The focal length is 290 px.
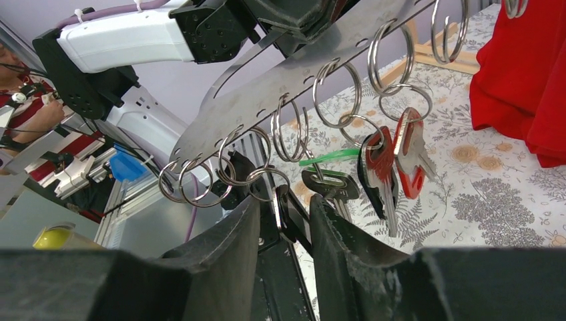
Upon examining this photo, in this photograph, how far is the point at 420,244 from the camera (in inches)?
16.43

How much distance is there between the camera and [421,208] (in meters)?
0.454

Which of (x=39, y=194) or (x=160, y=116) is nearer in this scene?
(x=160, y=116)

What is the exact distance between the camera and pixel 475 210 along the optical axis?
0.414m

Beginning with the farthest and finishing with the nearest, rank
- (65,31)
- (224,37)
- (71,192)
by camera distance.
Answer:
1. (71,192)
2. (65,31)
3. (224,37)

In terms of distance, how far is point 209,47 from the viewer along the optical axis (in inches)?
11.82

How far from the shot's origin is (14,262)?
0.107ft

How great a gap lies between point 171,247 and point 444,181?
590 mm

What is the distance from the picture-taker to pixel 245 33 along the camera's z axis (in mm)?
277

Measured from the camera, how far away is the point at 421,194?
0.469m

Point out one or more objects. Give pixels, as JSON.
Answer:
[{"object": "black key", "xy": [294, 224]}, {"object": "red key", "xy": [400, 157]}]

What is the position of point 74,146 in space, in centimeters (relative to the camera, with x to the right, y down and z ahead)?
(-101.2, -8.5, 136.8)

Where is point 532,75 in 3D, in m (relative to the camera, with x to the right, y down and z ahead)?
(0.366, -0.131, 0.424)

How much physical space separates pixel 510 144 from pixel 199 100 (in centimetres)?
67.2

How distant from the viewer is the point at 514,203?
394 mm

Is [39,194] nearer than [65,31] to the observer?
No

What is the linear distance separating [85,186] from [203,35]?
4.218 feet

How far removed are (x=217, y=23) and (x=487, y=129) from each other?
0.475 m
